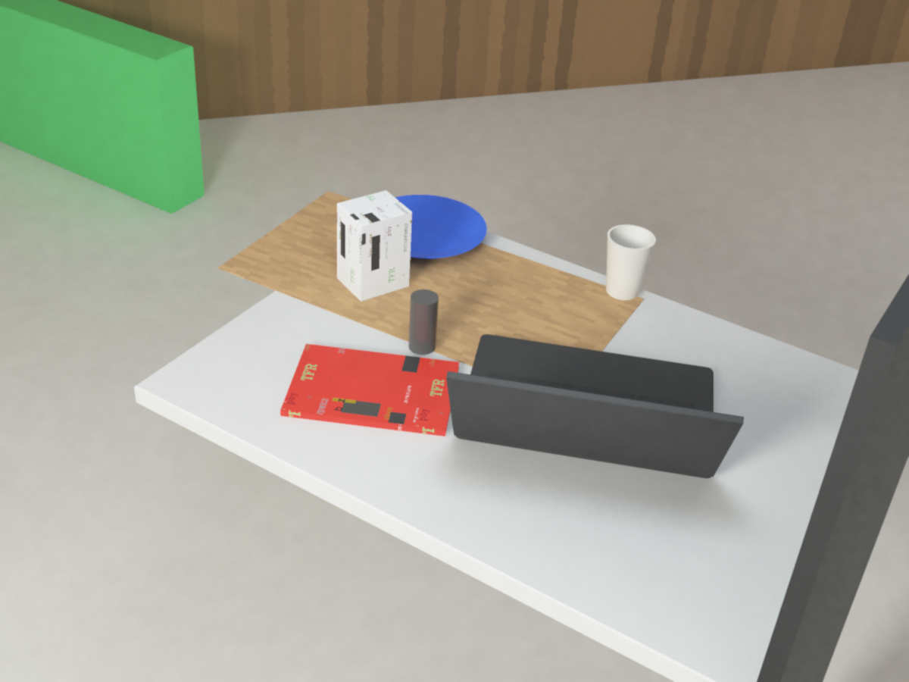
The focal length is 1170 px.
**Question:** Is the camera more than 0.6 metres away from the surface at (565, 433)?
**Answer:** yes

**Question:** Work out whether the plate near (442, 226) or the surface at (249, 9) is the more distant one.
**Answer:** The surface at (249, 9) is further.

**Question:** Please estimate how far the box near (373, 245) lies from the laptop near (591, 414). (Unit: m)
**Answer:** Roughly 0.48 metres in a straight line.

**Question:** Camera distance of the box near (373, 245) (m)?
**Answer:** The box near (373, 245) sits about 1.59 metres away.

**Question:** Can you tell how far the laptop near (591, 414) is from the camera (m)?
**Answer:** Roughly 1.25 metres.

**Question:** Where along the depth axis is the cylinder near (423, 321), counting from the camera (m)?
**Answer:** Depth: 1.51 metres.

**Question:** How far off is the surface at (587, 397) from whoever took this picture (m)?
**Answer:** About 1.22 metres from the camera.

